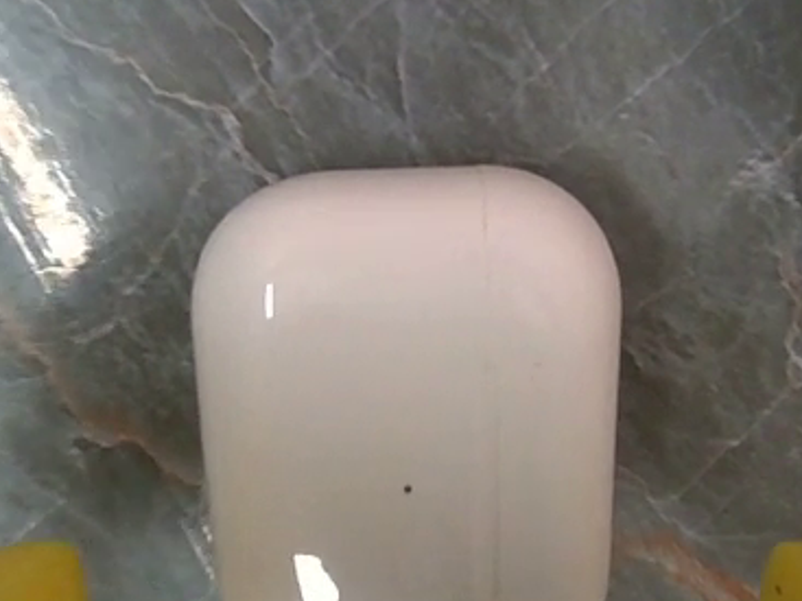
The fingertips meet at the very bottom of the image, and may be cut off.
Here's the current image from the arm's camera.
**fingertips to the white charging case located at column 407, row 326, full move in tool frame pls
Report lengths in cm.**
0.2 to the left / 2.9 up / 0.6 forward

